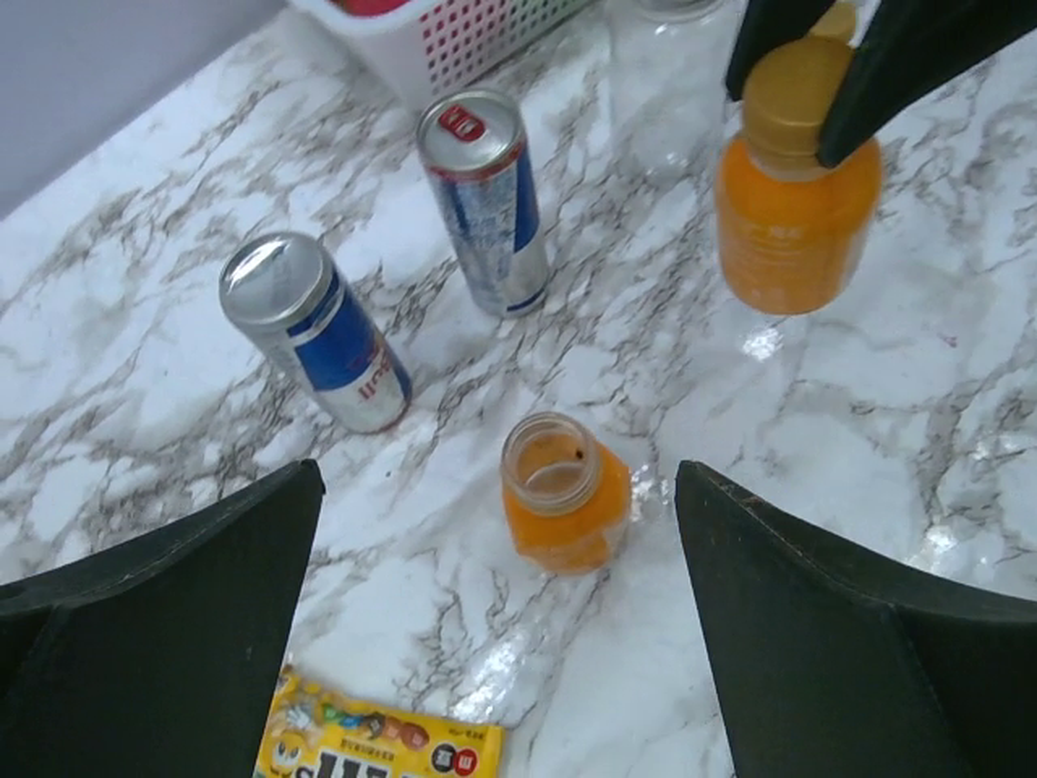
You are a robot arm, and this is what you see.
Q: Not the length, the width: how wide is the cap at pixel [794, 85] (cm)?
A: 3 cm.
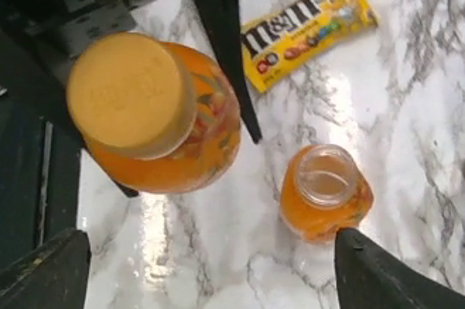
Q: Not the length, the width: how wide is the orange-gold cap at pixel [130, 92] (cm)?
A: 4 cm.
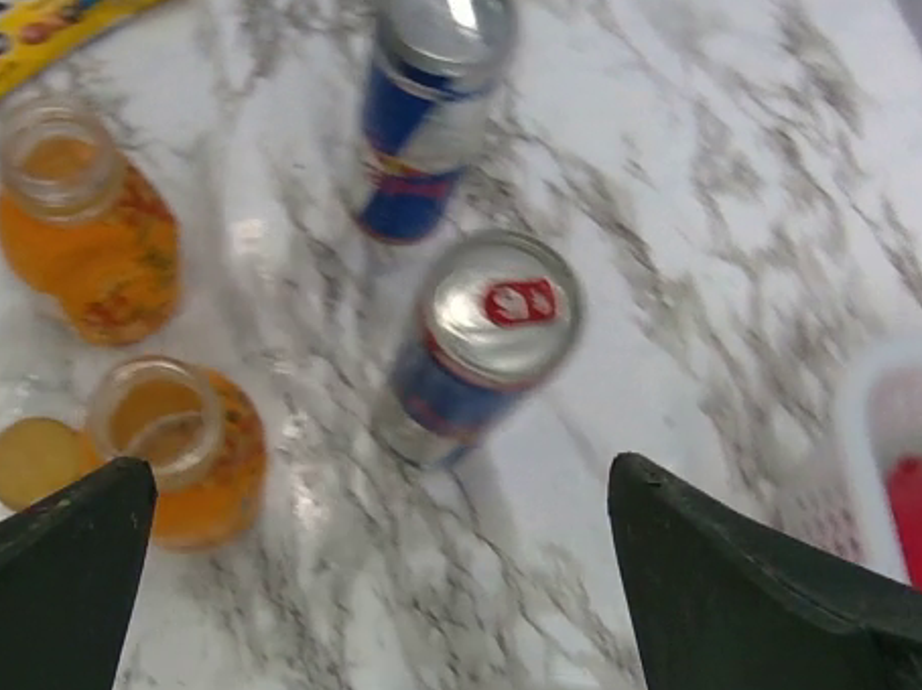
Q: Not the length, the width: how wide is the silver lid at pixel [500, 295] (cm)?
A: 5 cm.
